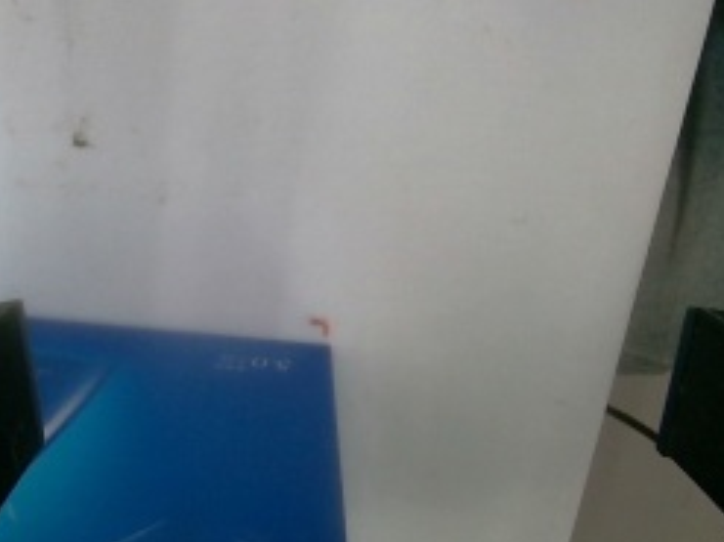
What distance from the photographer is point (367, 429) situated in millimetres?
321

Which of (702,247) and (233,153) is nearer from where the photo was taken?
(233,153)

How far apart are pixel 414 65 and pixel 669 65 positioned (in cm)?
10.5

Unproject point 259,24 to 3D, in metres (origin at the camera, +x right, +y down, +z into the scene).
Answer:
(-0.043, -0.101, 0.262)

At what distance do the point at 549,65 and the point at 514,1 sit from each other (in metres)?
0.030

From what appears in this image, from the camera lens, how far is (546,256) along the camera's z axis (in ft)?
0.992

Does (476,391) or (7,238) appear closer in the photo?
(7,238)

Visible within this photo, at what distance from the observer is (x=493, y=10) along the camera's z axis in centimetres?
27.0

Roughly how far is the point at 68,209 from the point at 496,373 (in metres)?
0.216

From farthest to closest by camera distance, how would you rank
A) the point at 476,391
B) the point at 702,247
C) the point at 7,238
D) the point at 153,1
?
1. the point at 702,247
2. the point at 476,391
3. the point at 7,238
4. the point at 153,1

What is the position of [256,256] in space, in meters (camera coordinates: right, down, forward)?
(-0.049, -0.007, 0.290)

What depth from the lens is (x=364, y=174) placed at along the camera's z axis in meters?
0.284

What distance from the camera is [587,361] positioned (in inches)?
12.58

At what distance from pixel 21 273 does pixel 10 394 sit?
22.6 cm

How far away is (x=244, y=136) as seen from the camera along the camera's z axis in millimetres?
274

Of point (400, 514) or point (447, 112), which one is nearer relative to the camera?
point (447, 112)

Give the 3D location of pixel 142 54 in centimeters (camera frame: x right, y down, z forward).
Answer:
(-9.2, -9.1, 26.1)

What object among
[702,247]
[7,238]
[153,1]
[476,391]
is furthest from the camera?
[702,247]

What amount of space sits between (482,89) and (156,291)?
16.9 centimetres

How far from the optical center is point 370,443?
323 mm

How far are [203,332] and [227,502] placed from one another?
0.425 ft

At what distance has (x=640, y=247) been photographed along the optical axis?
0.305 meters

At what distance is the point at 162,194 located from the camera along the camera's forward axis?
0.278 metres
